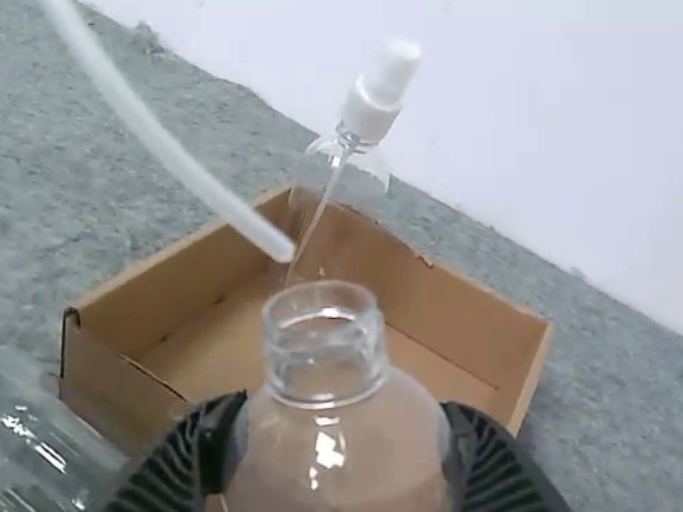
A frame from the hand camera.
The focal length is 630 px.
Straight-line distance, the open bottle at [324, 408] to the spot at [383, 260]: 20.2 centimeters.
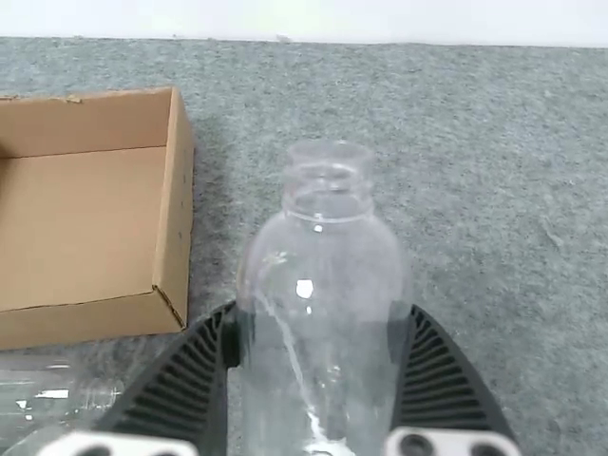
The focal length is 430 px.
Straight-line distance, the box at [85, 219] to the spot at [166, 84]: 13.3 centimeters.
